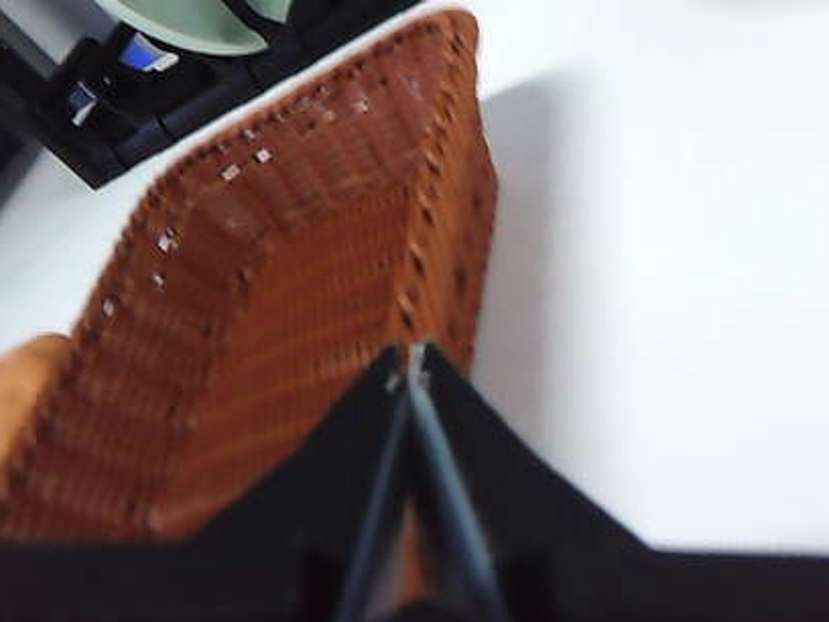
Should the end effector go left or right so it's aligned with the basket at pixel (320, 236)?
left
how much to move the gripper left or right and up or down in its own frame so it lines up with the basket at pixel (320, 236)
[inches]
left by 1.7 in / down by 4.0 in
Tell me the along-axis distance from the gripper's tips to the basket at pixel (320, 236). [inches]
11.4 in
